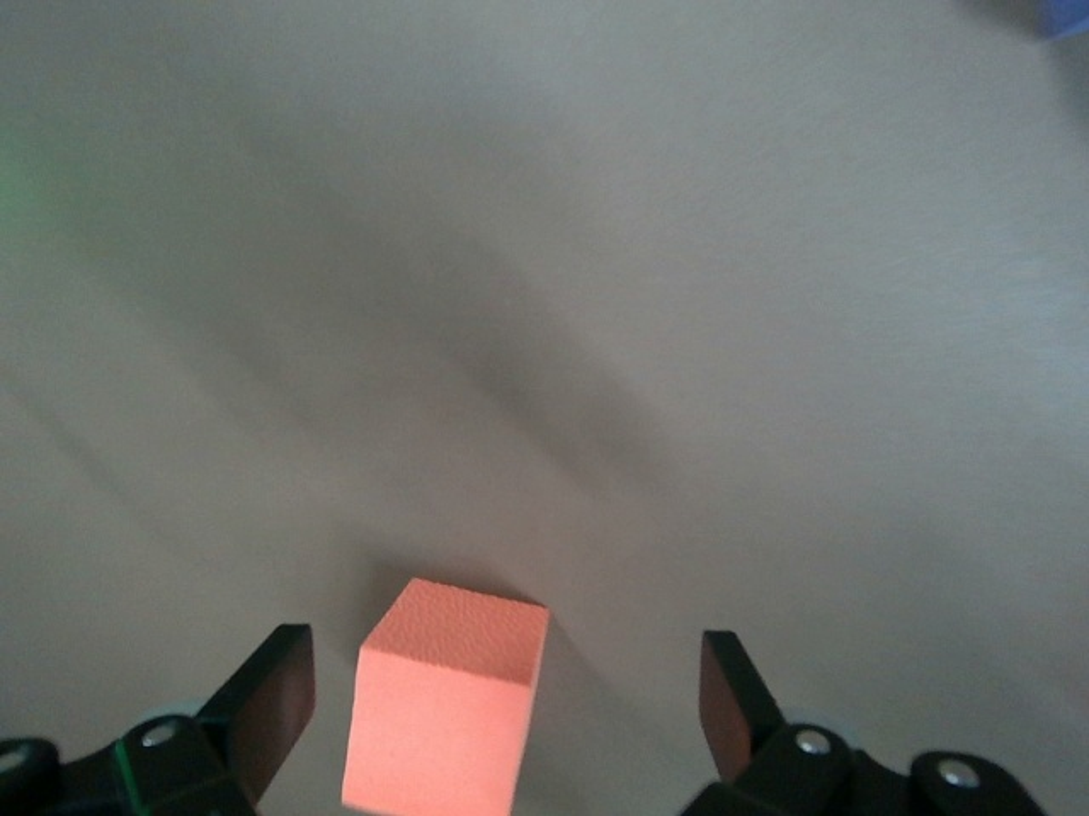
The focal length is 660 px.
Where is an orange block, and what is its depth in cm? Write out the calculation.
Position in the image: (448, 672)
Endpoints: (357, 688), (527, 720)
Apparent span = √((527 - 357)² + (720 - 688)²) = 173 px
Real span ≈ 5.8 cm
Depth = focal length × real span / apparent span = 660 × 5.8 / 173 = 22.1 cm
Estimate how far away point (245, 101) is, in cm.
23.8
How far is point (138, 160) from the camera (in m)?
0.256
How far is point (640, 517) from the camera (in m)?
0.246
